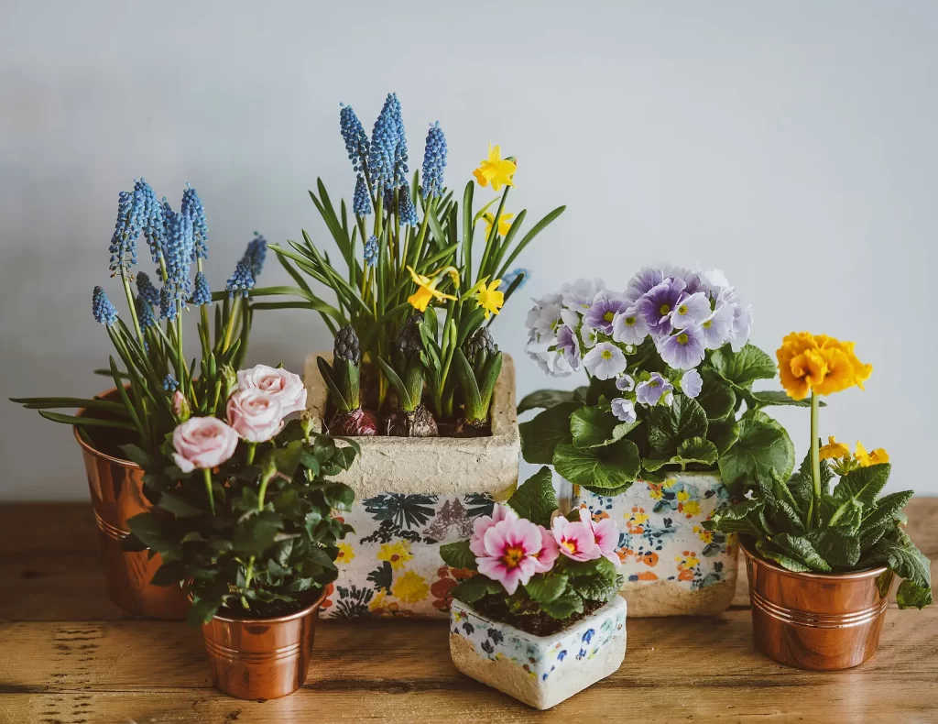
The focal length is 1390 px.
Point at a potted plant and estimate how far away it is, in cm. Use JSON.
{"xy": [412, 356], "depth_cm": 96.6}
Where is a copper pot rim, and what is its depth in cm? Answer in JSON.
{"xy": [811, 575], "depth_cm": 89.0}
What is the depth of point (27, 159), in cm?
104.8
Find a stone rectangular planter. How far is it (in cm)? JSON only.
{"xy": [416, 508], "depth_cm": 93.7}
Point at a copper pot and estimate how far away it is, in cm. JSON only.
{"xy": [114, 528], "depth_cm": 95.4}
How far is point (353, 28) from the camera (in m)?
1.02
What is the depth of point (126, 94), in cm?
103.7
